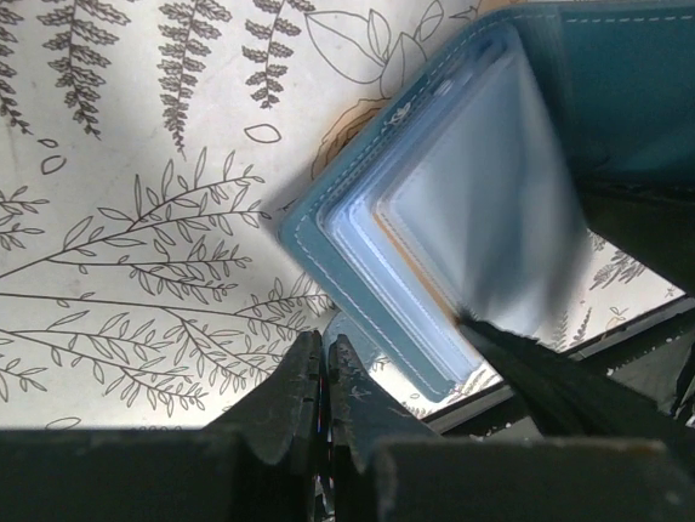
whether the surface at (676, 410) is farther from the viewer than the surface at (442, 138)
Yep.
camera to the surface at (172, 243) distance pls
0.125 m.
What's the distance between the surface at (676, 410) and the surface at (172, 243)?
0.385 m.
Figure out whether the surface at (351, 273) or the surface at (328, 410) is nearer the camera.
The surface at (328, 410).
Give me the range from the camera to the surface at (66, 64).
0.098 m.
